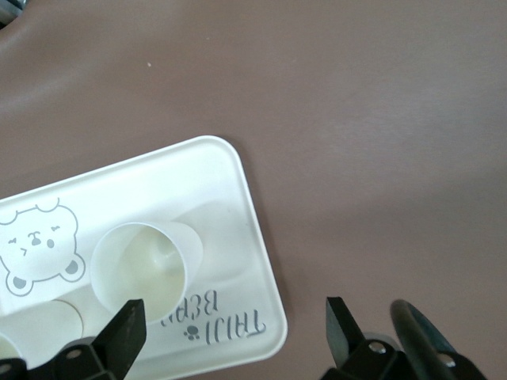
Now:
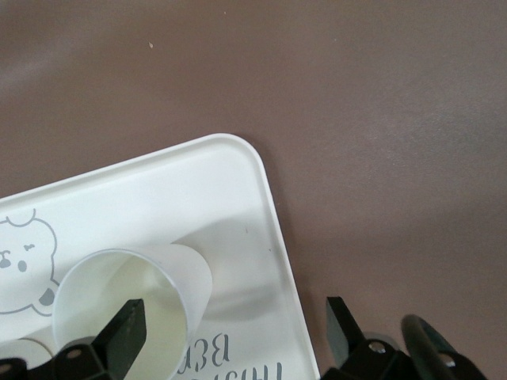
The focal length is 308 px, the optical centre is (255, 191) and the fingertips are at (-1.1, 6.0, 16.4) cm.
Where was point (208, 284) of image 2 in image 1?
[199, 252]
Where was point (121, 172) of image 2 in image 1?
[128, 167]
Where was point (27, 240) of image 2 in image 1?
[53, 222]
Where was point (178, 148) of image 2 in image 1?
[173, 147]
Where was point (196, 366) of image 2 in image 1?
[192, 316]
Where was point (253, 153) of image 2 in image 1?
[231, 150]
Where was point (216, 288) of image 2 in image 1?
[206, 255]
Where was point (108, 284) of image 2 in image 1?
[125, 252]
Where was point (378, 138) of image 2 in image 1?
[327, 136]
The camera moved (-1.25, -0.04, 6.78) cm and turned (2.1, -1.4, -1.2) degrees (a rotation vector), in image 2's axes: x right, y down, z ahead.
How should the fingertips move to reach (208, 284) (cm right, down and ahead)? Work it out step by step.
In image 1: (199, 252)
Lens distortion: small
Without the rotation = (199, 252) rotated by (-2.1, 1.4, 1.2) degrees = (205, 262)
Shift in y = 262 - 284 = -22 px
Pixels from centre = 262 - 191 = 71 px
Depth = (focal length * move down - pixels from centre * move ahead) / shift = (308 * (-0.04) - 71 * 6.78) / (-22) = (-12.32 - 481.38) / (-22) = -493.7 / (-22) = 22.4 cm
Right of the camera = (x - centre x) * depth / focal length = (208 - 255) * 22.4 / 308 = -3.4 cm
Down from the camera = (y - centre y) * depth / focal length = (284 - 191) * 22.4 / 308 = 6.8 cm
From the fingertips = (right, down, depth) - fingertips = (-3.4, 6.8, 22.4) - (-1.1, 6.0, 16.4) = (-2.3, 0.8, 6.0) cm
Would closing now pinch that exact spot? no
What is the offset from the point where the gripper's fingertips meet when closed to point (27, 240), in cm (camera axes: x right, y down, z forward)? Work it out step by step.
In image 1: (53, 222)
Lens distortion: small
Without the rotation = (53, 222) rotated by (-2.1, 1.4, 1.2) degrees = (62, 229)
Shift in x = 62 - 27 = 35 px
Pixels from centre = 62 - 255 = -193 px
Depth = (focal length * move right - pixels from centre * move ahead) / shift = (308 * (-1.25) - (-193) * 6.78) / 35 = (-385 - (-1308.54)) / 35 = 923.54 / 35 = 26.4 cm
Right of the camera: about -19.8 cm
Down from the camera: about 4.3 cm
From the fingertips = (right, down, depth) - fingertips = (-19.8, 4.3, 26.4) - (-1.1, 6.0, 16.4) = (-18.7, -1.7, 10.0) cm
Would closing now pinch that exact spot? no
